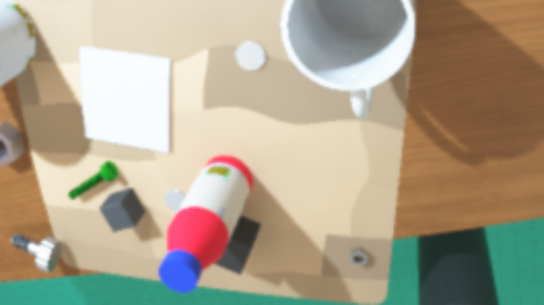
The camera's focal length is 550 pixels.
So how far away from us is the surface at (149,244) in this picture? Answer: Around 567 millimeters.
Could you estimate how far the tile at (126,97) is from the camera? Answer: Around 484 millimeters.
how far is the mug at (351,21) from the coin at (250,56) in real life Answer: Around 88 millimeters.
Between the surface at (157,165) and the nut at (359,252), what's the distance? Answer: Around 209 millimeters.
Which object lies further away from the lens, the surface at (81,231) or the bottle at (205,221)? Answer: The surface at (81,231).
